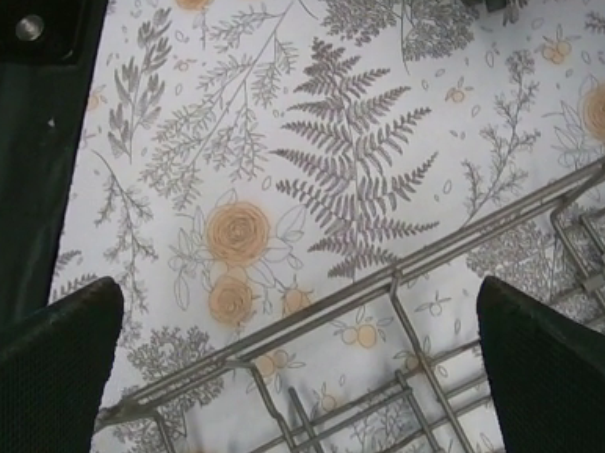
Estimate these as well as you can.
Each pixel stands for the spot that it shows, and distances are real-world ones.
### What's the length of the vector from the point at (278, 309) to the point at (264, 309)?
~0.3 in

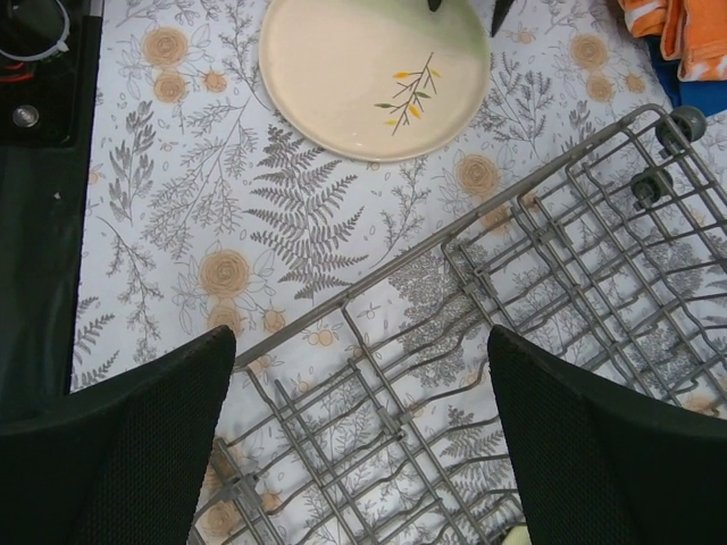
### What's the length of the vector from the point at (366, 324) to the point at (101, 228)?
~9.1 in

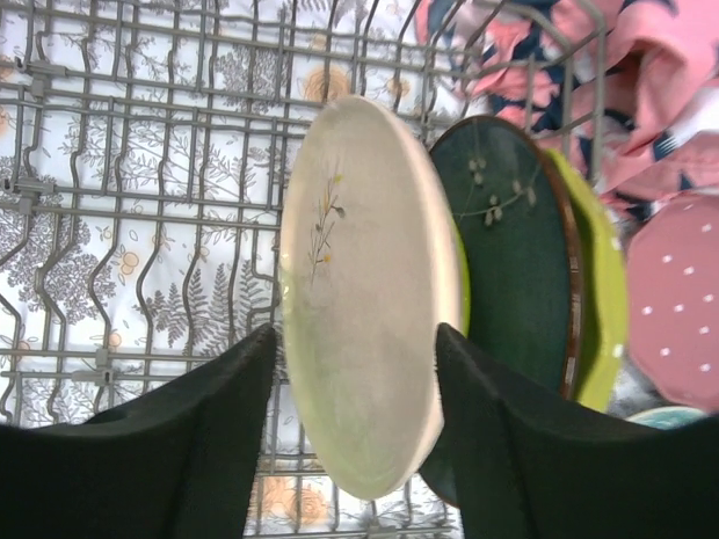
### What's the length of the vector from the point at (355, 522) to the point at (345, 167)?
~10.8 in

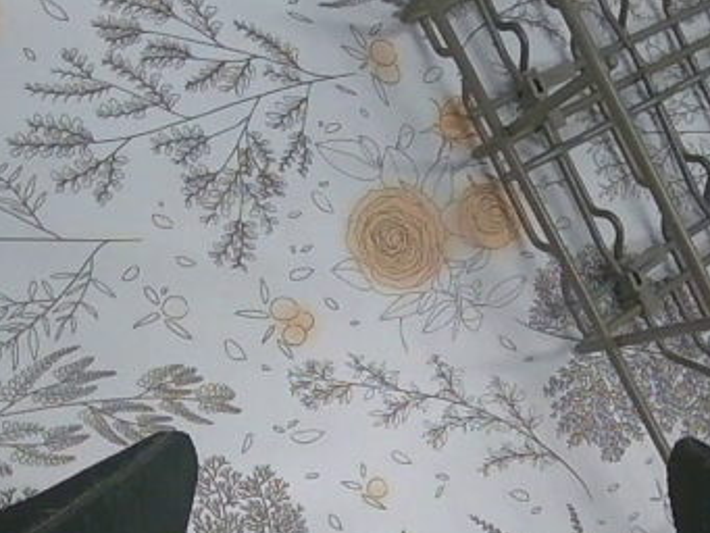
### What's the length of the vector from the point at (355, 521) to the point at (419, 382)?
~2.2 in

